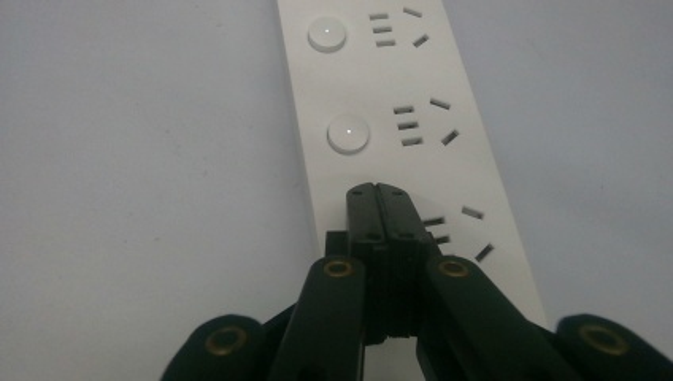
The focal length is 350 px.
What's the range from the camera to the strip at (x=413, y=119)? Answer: Approximately 13.2 cm.
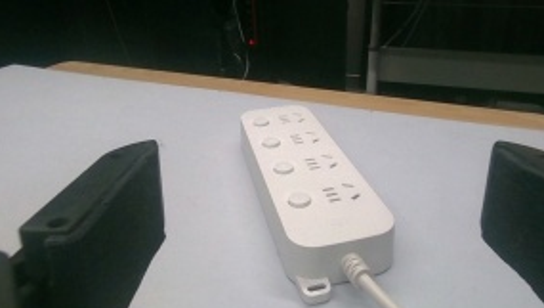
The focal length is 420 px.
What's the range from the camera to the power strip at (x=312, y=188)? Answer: Approximately 28.7 cm.
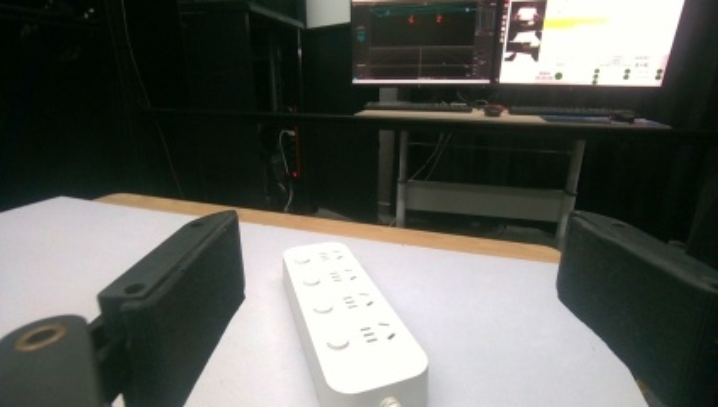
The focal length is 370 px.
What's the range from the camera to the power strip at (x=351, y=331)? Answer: Approximately 26.3 cm.
